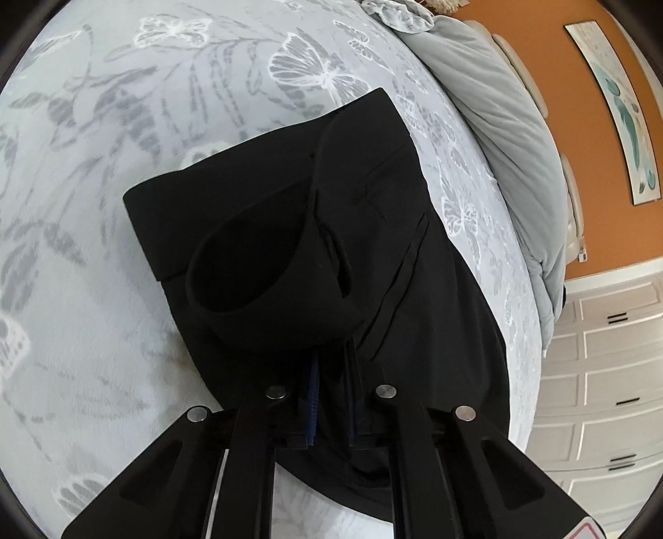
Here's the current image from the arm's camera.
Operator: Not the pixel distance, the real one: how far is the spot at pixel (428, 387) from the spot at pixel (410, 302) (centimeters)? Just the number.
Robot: 7.5
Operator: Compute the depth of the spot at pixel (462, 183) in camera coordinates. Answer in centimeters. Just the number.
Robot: 38.5
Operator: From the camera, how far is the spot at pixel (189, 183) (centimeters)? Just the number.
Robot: 9.7
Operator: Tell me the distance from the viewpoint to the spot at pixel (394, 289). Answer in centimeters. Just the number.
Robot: 18.0
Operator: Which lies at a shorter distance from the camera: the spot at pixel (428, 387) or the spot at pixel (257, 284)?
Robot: spot at pixel (257, 284)
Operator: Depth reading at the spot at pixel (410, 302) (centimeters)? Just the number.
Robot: 18.7
